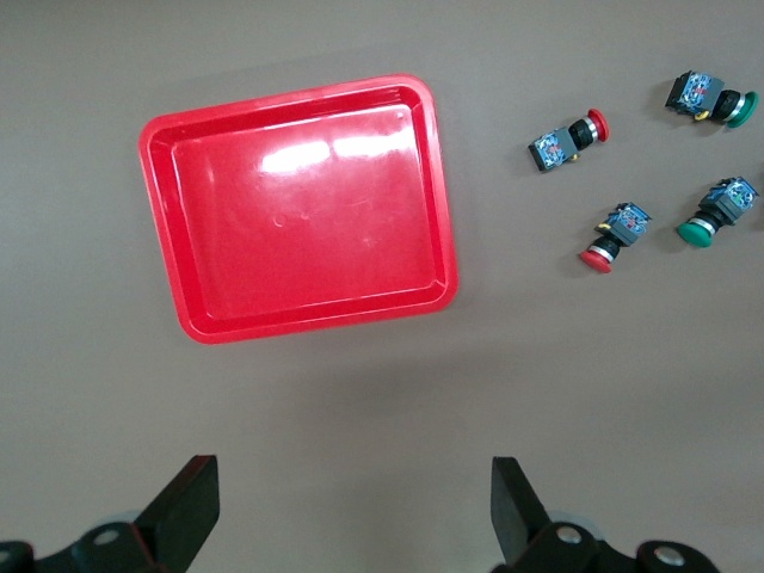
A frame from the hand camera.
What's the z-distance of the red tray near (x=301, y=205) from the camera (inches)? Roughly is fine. 21 in
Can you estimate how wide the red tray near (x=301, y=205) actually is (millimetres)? 331 mm
